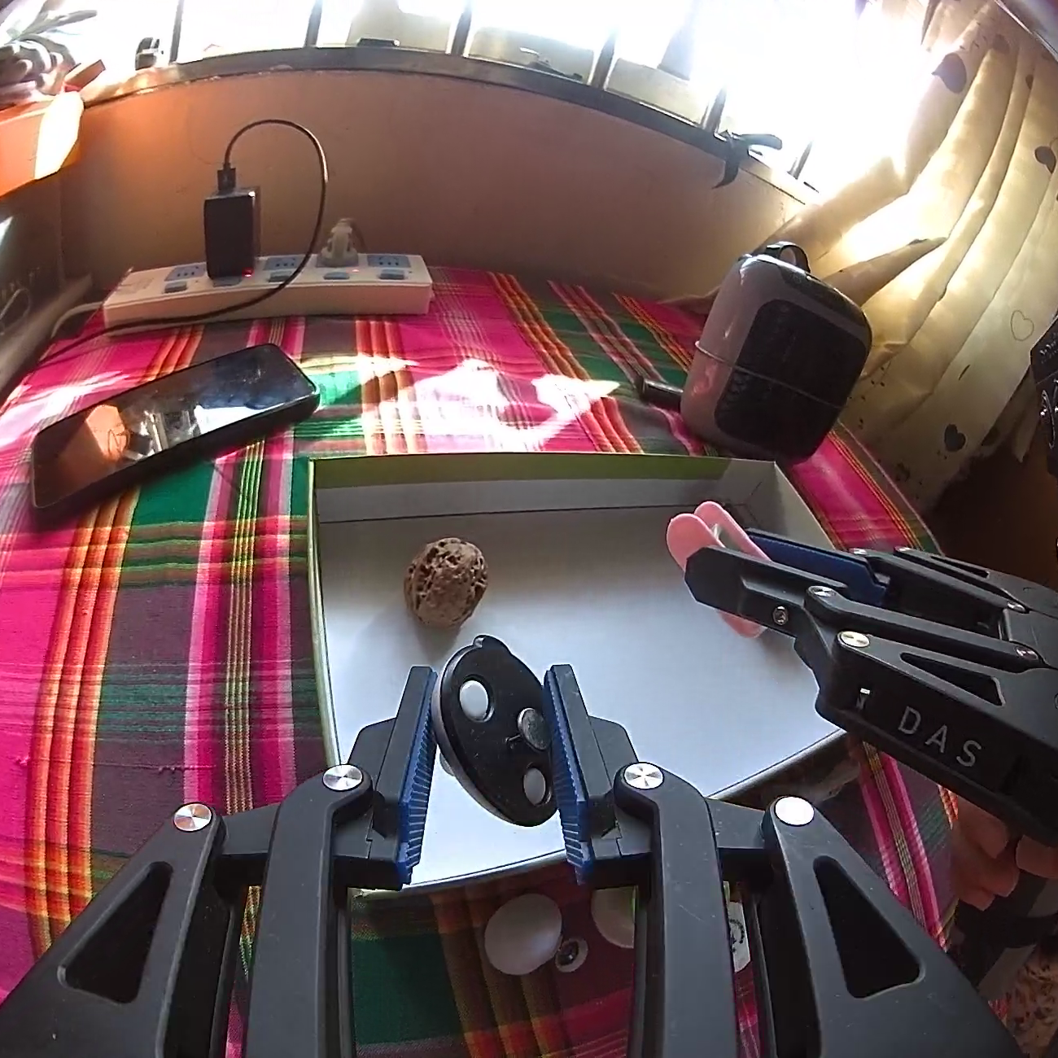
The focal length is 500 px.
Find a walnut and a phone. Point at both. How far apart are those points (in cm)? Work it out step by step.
Walnut: pixel (446, 578), depth ≈ 16.3 cm
Phone: pixel (225, 402), depth ≈ 22.2 cm
Gap across the image ≈ 14.7 cm
Depth gap = 22.2 − 16.3 = 5.9 cm
Distance = √(gap across the image² + depth gap²) = √(14.7² + 5.9²) = 15.8 cm
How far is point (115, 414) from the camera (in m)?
0.203
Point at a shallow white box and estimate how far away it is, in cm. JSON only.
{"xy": [586, 585], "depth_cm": 20.8}
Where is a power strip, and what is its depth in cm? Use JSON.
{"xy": [387, 284], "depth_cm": 31.6}
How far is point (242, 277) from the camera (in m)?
0.295
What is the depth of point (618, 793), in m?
0.075
